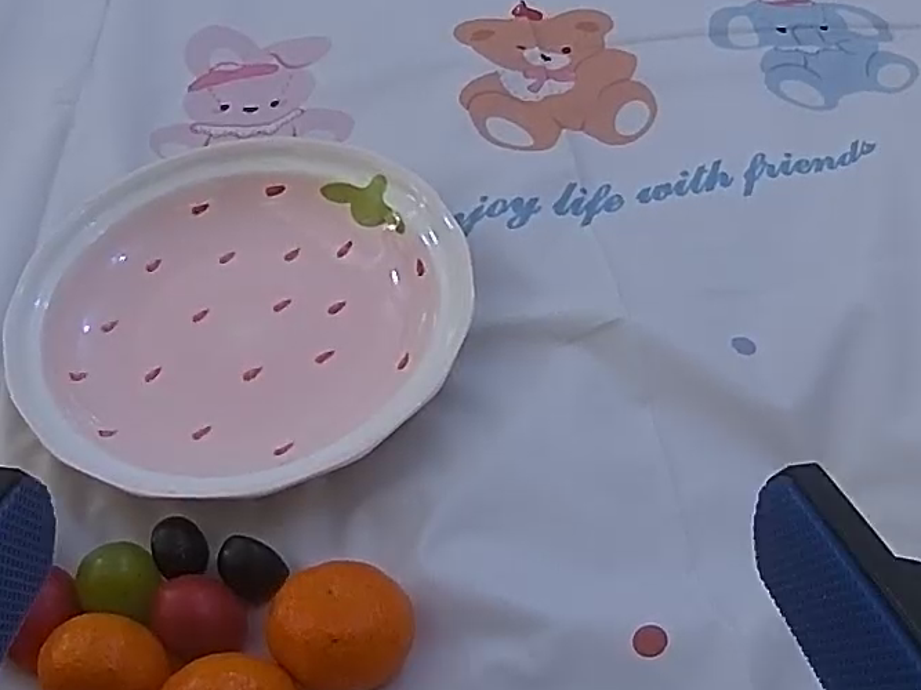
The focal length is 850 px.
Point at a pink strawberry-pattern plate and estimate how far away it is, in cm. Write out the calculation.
Position in the image: (250, 307)
Opposite edges: (14, 400), (463, 237)
Span in pixels = √((463 − 14)² + (400 − 237)²) = 478 px
Real span ≈ 19.6 cm
Depth = focal length × real span ÷ span in pixels = 850 × 19.6 ÷ 478 = 34.9 cm
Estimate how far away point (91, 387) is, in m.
0.334
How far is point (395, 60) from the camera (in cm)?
48.4
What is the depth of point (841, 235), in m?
0.347
